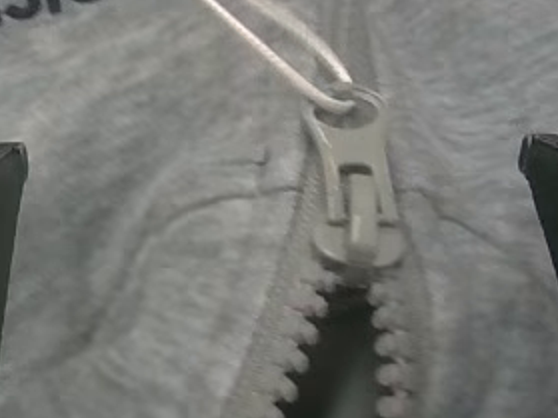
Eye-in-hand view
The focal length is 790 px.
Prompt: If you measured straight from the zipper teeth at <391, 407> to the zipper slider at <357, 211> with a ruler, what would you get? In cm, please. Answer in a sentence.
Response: In the real scene, the zipper teeth at <391, 407> and the zipper slider at <357, 211> are separated by 2.5 cm, point to point.

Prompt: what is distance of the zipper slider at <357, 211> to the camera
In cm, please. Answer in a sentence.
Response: From where the picture was taken, the zipper slider at <357, 211> is about 10.7 cm away.

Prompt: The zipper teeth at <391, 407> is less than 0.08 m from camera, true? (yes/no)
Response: No

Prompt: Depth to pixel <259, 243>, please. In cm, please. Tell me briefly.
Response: The range from the camera to pixel <259, 243> is 11.0 cm.

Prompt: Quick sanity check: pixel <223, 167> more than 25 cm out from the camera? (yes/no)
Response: No

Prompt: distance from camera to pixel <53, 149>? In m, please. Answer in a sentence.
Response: Seen from the camera, pixel <53, 149> lies at a depth of 0.125 m.

